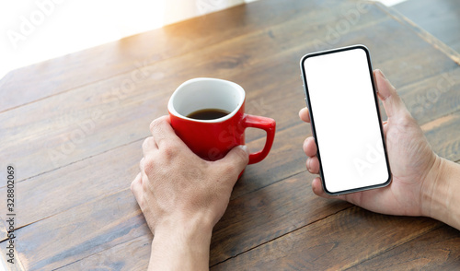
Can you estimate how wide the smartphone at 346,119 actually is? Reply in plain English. In reality, the smartphone at 346,119 is 74 mm wide.
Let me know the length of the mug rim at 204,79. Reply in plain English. From one end to the other, the mug rim at 204,79 is roughly 81 mm.
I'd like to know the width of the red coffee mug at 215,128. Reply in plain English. Width-wise, the red coffee mug at 215,128 comes in at 86 mm.
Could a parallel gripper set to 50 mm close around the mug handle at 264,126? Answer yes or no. Yes.
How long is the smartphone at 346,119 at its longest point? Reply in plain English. The actual length of the smartphone at 346,119 is close to 152 mm.
